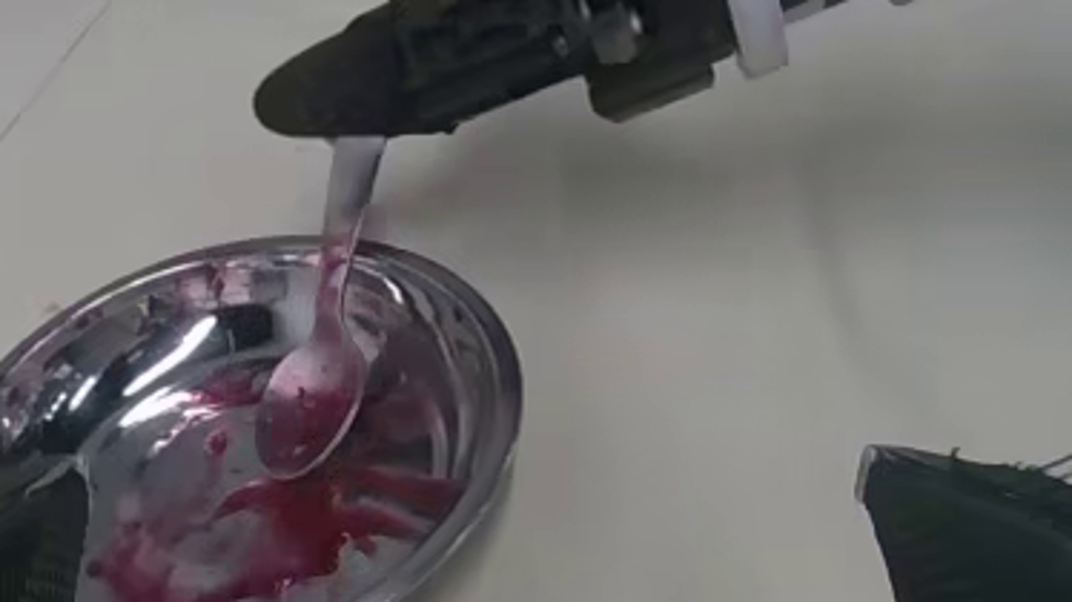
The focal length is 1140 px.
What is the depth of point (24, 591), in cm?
8.5
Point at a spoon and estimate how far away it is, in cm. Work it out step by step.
Location: (313, 391)
Edges: (289, 477), (385, 141)
Span in pixels = sqrt((385 - 289)^2 + (477 - 141)^2) = 349 px
Real span: about 8.8 cm
Distance from the camera = focal length * real span / span in pixels = 1140 * 8.8 / 349 = 28.7 cm
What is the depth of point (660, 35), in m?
0.252
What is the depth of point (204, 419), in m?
0.287
